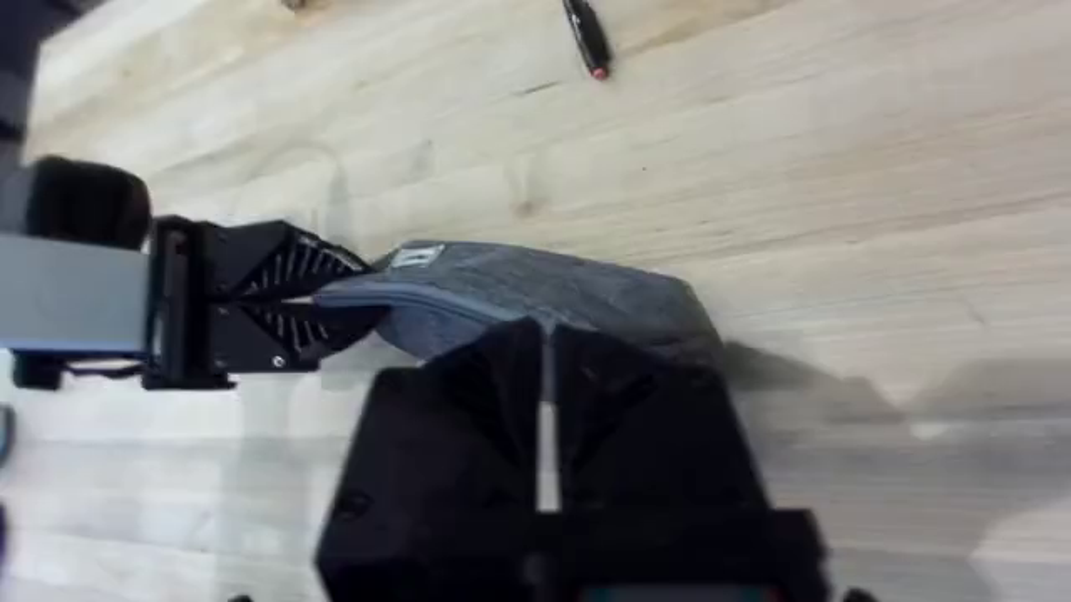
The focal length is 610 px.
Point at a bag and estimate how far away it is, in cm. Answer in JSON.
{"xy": [536, 291], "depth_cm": 29.1}
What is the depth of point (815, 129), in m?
0.320
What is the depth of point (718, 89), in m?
0.350
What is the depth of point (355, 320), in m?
0.358
